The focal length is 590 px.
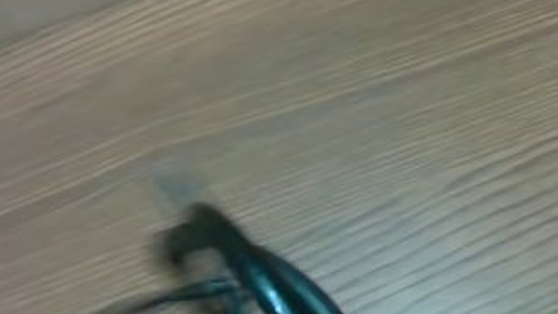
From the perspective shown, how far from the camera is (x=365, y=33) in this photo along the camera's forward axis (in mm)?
452

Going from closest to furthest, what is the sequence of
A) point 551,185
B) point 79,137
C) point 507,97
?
point 551,185 → point 507,97 → point 79,137

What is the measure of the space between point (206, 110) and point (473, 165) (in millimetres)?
197

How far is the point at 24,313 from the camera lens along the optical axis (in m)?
0.41

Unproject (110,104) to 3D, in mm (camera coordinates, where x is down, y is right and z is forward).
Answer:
(-37, -124, 478)

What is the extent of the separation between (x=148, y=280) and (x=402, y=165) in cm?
18.2

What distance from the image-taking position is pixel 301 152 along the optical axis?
415mm

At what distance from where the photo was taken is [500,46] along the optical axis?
0.42 metres

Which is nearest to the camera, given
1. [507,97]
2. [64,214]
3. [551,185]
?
[551,185]

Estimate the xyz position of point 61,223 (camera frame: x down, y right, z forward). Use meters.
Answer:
(0.047, -0.148, 0.437)

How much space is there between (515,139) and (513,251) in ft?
0.26

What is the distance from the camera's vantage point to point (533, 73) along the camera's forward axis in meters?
0.40

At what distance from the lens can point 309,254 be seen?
37.6 cm

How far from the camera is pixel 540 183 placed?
35.8cm

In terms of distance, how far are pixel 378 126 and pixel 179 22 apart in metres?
0.19

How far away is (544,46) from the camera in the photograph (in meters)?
0.41

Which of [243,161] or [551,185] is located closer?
[551,185]

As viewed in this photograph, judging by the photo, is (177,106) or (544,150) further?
(177,106)

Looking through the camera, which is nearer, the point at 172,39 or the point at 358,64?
the point at 358,64

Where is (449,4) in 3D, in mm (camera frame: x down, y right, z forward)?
(-115, 129, 445)

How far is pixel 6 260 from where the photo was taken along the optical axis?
0.43m

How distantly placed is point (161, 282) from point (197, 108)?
0.13 meters

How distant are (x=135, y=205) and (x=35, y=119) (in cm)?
12.1
